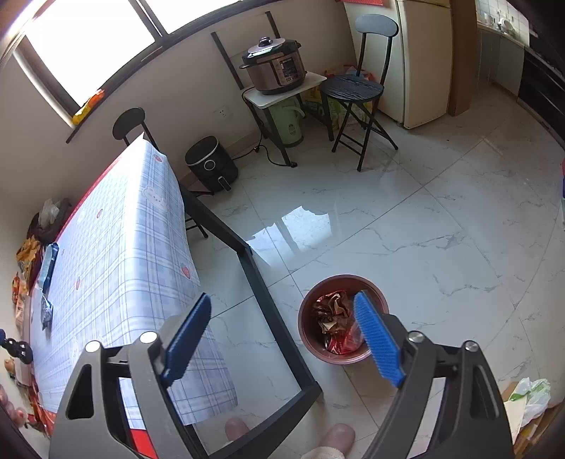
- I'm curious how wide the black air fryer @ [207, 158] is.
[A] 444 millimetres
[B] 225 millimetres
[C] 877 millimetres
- B
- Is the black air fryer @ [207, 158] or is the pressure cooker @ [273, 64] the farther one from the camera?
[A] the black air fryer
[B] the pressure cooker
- A
